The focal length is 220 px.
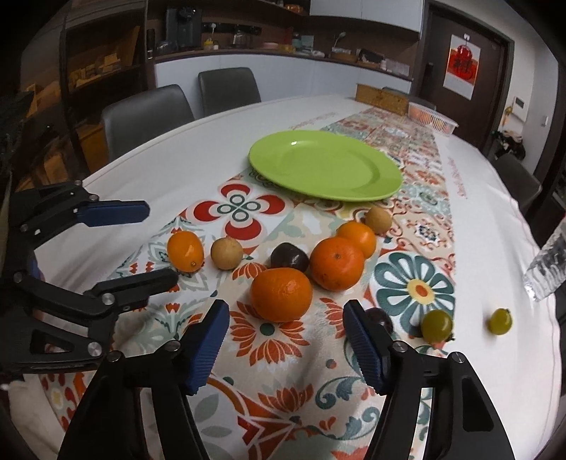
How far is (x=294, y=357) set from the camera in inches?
5.05

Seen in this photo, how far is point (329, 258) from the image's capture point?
0.15 metres

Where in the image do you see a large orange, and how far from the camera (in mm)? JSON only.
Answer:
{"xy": [281, 293], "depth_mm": 124}

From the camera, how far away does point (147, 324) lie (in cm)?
13.2

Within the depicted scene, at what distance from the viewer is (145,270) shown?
0.17 metres

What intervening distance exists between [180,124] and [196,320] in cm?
87.0

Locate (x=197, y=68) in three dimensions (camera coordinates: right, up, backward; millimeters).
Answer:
(-433, 861, -745)

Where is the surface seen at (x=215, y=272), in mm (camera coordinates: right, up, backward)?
(-58, -23, -171)

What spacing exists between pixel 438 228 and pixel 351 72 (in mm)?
1954

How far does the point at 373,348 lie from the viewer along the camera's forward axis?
0.244ft

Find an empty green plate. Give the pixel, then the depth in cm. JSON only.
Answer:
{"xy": [325, 164], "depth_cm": 29.8}

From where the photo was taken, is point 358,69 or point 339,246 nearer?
point 339,246

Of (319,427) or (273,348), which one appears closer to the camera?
(319,427)

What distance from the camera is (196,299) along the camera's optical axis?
0.15m

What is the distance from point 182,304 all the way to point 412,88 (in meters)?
2.19

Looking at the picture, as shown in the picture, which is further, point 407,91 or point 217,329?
point 407,91

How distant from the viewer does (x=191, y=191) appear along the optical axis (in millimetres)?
246

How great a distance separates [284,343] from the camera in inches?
5.28

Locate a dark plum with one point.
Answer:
(380, 320)

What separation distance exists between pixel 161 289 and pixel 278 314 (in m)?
0.07
